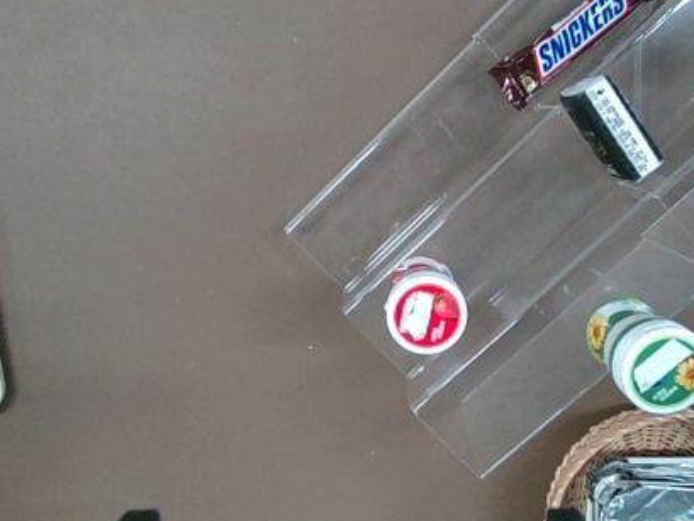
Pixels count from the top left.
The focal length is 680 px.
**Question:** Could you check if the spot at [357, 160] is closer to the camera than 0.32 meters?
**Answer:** No.

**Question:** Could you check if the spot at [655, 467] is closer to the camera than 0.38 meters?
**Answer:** No.

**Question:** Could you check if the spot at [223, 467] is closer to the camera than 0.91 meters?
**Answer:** Yes.

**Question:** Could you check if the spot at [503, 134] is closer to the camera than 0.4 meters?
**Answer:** No.

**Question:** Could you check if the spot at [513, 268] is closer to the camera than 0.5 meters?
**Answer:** No.

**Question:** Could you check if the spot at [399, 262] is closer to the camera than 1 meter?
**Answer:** Yes.

